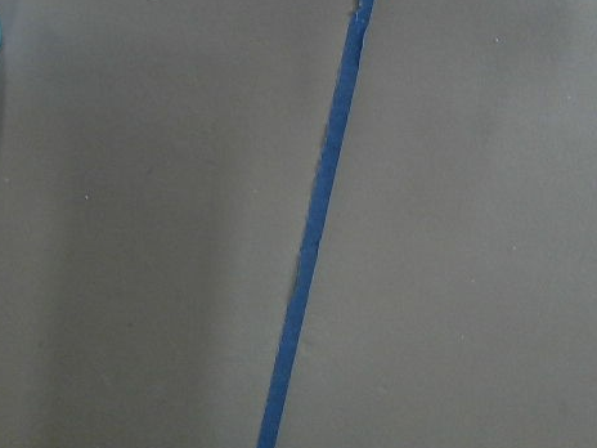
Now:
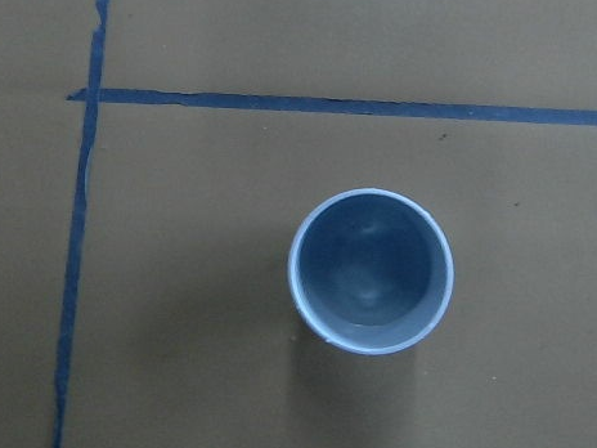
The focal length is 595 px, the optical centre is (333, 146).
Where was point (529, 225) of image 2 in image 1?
[160, 25]
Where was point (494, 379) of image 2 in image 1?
[89, 196]
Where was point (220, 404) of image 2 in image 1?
out of view
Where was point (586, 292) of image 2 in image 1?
[214, 115]
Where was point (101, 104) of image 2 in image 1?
out of view
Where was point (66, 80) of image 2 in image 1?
out of view
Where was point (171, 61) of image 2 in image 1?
out of view
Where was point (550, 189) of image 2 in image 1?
out of view
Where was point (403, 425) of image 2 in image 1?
out of view
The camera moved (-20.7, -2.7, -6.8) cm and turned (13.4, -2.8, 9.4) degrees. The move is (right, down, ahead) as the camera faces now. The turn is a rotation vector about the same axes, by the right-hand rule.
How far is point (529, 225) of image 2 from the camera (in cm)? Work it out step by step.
In image 1: (160, 25)
Lens distortion: small
Corrected for the turn = (160, 25) rotated by (-13.4, 2.8, -9.4) degrees = (188, 192)
Shift in x = 188 - 529 = -341 px
Pixels from centre = 188 - 333 = -145 px
Depth = (focal length × move right - pixels from centre × move ahead) / shift = (595 × (-20.7) - (-145) × (-6.8)) / (-341) = (-12316.5 - 986) / (-341) = -13302.5 / (-341) = 39.0 cm
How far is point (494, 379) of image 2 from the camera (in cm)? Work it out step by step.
In image 1: (89, 196)
Lens distortion: small
Corrected for the turn = (89, 196) rotated by (-13.4, 2.8, -9.4) degrees = (133, 378)
Shift in x = 133 - 494 = -361 px
Pixels from centre = 133 - 333 = -200 px
Depth = (focal length × move right - pixels from centre × move ahead) / shift = (595 × (-20.7) - (-200) × (-6.8)) / (-361) = (-12316.5 - 1360) / (-361) = -13676.5 / (-361) = 37.9 cm
